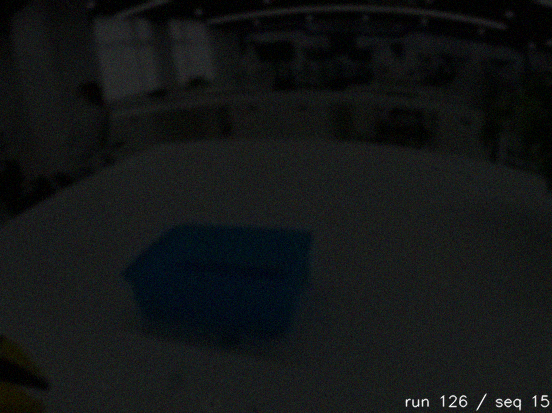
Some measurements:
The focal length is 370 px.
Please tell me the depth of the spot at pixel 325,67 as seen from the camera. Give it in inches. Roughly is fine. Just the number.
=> 218
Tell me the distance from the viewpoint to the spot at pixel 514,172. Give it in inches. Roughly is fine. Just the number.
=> 34
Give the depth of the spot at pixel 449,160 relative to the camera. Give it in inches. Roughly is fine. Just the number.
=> 36
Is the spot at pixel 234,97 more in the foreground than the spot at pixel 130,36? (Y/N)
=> Y.
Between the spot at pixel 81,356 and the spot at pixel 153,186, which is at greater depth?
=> spot at pixel 153,186
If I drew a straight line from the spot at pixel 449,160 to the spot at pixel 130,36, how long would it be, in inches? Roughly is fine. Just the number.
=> 232
